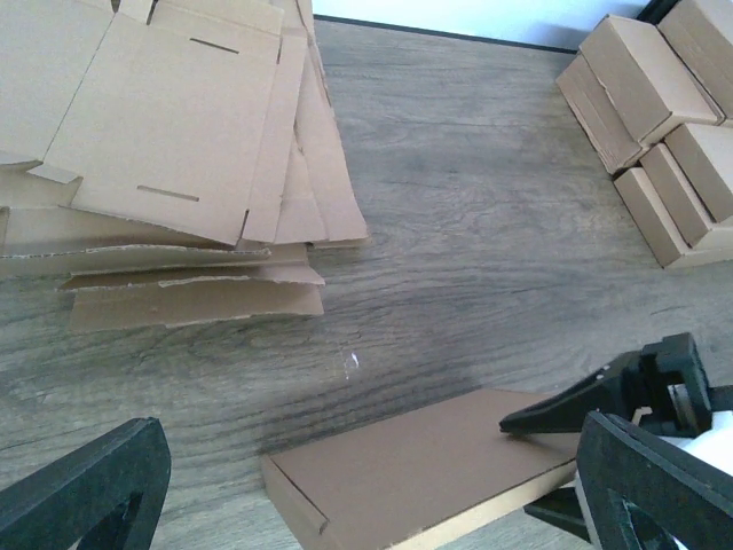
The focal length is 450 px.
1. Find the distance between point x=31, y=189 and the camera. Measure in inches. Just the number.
13.5
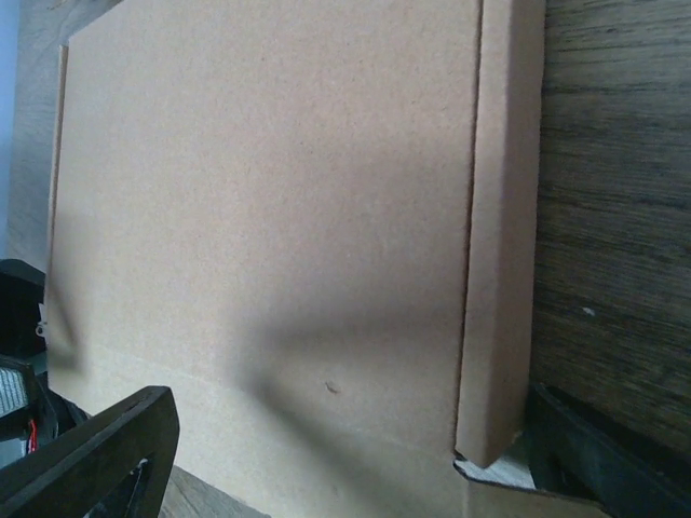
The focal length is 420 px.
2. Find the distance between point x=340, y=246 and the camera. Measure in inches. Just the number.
3.7
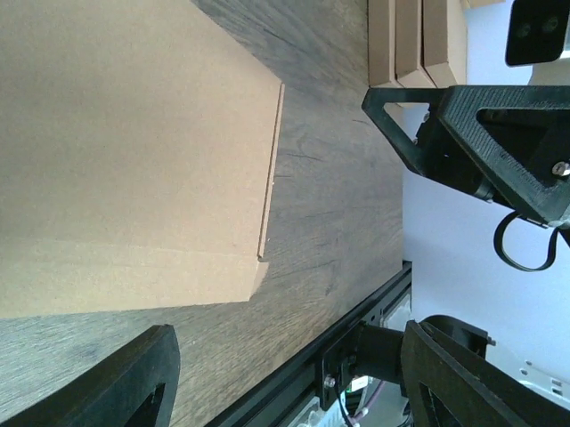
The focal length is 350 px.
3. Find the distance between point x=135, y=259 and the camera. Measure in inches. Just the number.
6.5
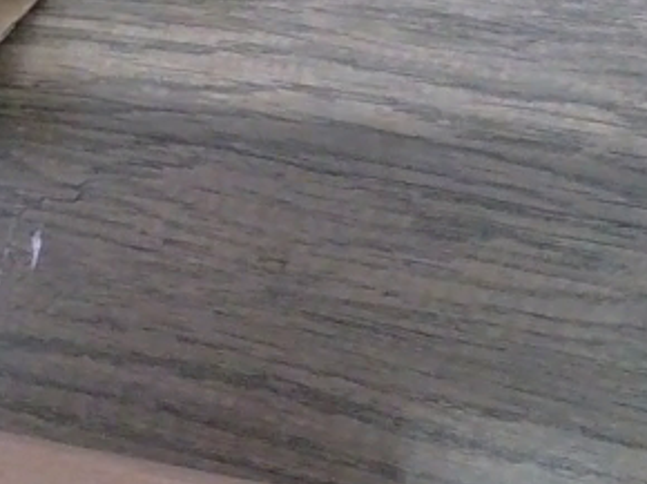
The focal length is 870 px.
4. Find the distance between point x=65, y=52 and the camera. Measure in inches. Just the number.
11.2
